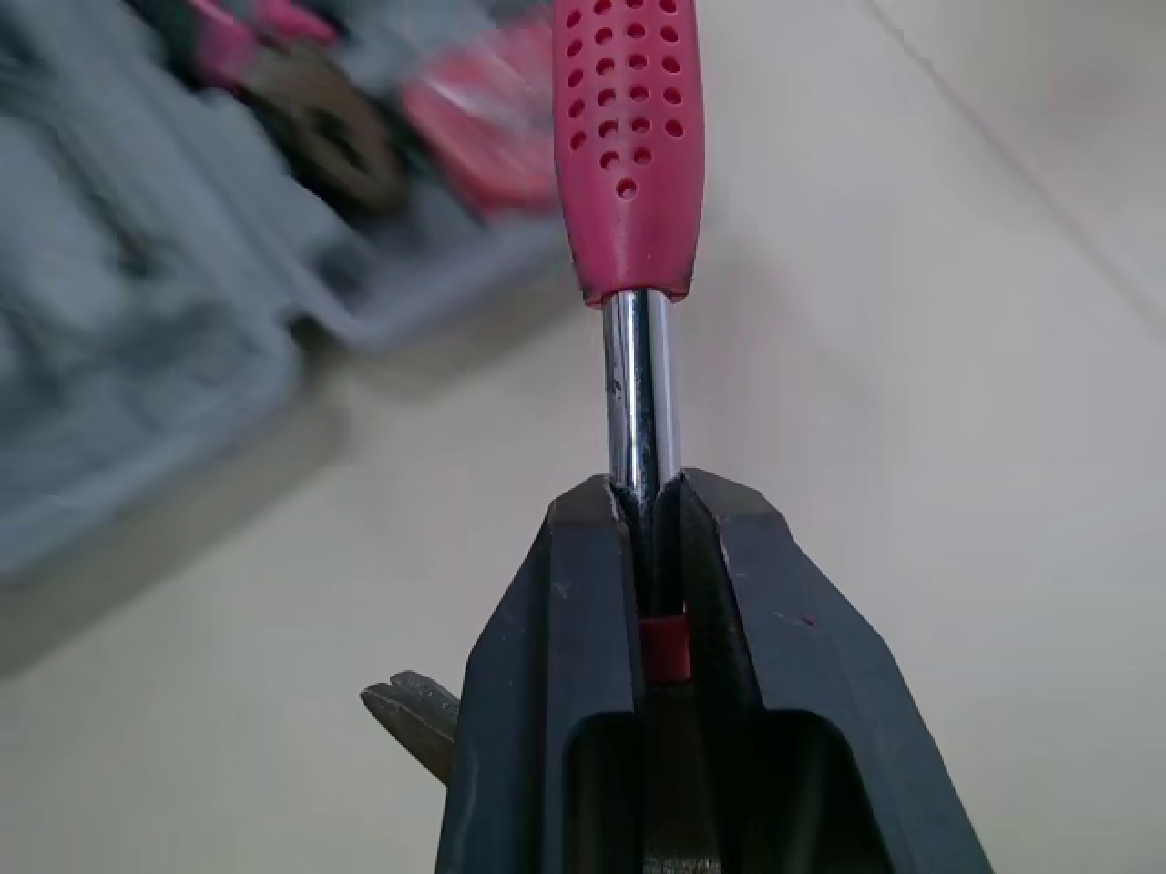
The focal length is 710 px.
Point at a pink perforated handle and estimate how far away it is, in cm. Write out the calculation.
Pixel: (629, 113)
Edges: (556, 152), (702, 152)
Size in the image = 702 − 556 = 146 px
Real size ≈ 2.2 cm
Distance = focal length × real size ÷ size in the image = 710 × 2.2 ÷ 146 = 10.7 cm
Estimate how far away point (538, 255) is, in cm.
19.2
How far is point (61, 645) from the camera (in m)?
0.158
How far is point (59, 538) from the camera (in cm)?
15.1
